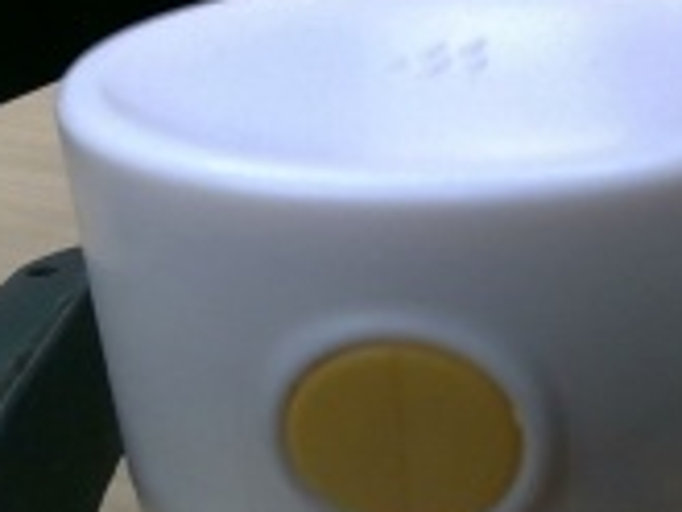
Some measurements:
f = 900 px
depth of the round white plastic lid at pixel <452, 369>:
5.5 centimetres.
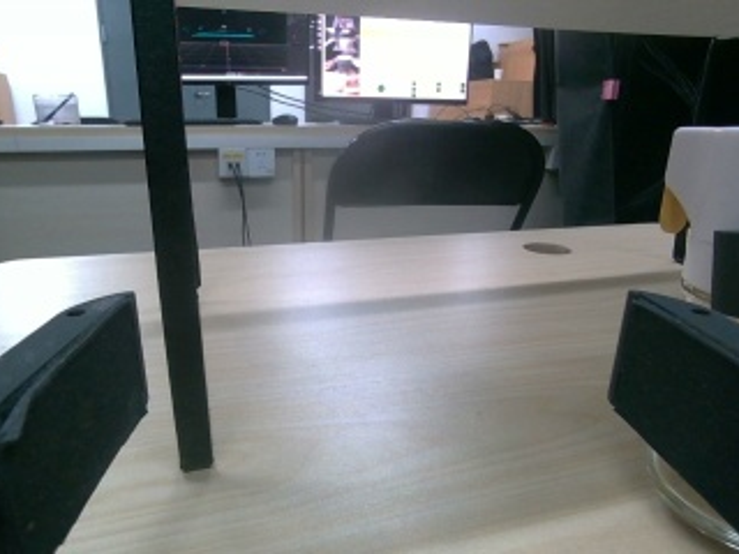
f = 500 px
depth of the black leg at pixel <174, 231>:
16.3 centimetres.
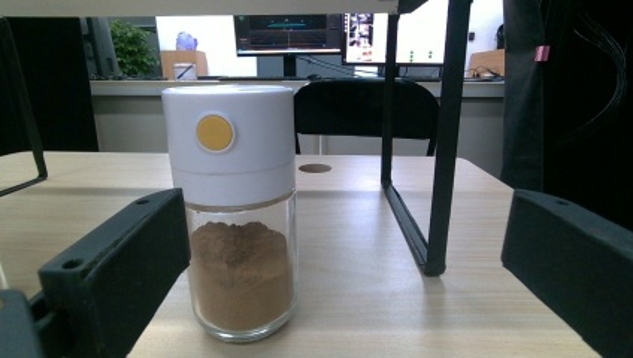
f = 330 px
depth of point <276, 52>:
182.8 centimetres.
